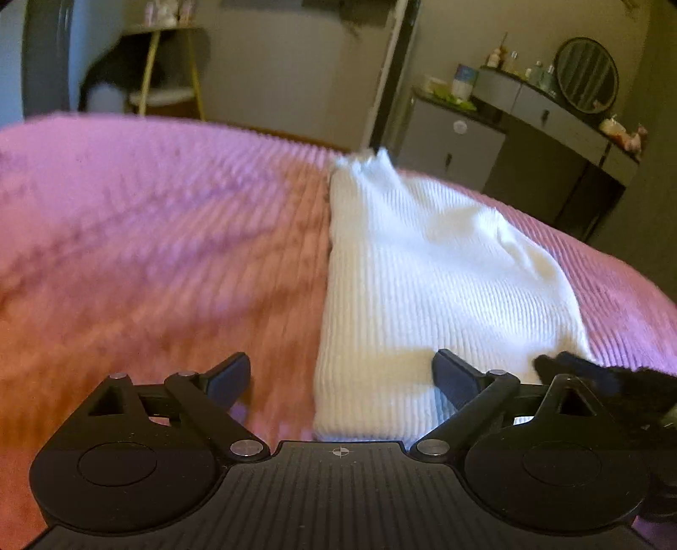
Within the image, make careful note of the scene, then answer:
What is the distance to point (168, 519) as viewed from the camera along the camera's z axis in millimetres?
38

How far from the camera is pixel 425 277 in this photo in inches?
7.14

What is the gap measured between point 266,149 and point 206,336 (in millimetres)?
283

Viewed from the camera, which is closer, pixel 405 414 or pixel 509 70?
pixel 405 414

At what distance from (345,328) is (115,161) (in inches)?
14.21

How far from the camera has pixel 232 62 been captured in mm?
1395

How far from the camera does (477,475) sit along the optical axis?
5.0cm

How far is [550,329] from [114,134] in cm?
58.2

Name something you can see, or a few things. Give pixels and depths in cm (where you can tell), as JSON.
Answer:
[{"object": "pink ribbed bedspread", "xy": [147, 254], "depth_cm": 20.7}, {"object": "round mirror", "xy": [586, 76]}, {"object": "white ribbed knit garment", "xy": [423, 279], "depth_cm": 17.9}, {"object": "grey cabinet", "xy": [452, 144], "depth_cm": 115.1}]

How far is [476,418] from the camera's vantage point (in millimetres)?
73

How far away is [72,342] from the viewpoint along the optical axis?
0.465ft

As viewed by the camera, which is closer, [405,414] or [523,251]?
[405,414]

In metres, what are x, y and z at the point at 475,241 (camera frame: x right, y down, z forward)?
(0.112, -0.035, 0.251)

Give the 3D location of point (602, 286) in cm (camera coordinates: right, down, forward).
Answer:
(35.7, 0.5, 33.3)

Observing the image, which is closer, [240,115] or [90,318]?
[90,318]

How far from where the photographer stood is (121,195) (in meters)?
0.25

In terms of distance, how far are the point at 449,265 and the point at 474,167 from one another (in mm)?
1198

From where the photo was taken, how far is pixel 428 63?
1.23 m
